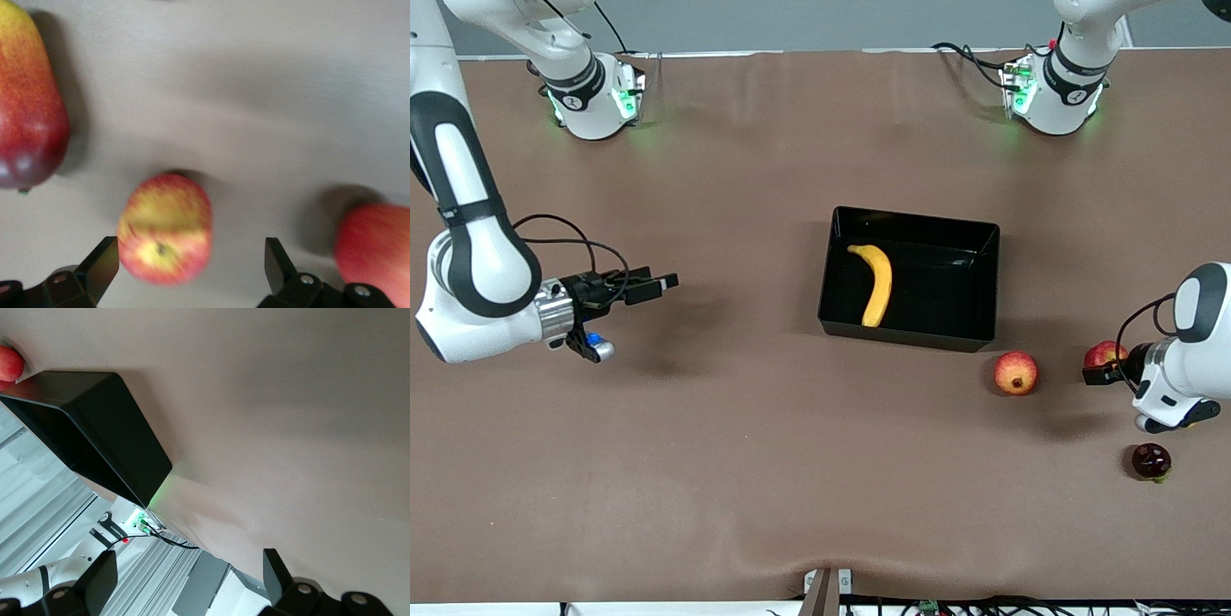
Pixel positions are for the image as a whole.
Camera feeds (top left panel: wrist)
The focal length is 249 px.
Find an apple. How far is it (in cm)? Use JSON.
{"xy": [165, 238], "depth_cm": 15.7}
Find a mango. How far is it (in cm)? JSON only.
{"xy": [28, 109], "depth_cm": 14.7}
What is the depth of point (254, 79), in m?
0.179
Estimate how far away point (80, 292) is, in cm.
9.1
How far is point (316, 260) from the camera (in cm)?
24.2
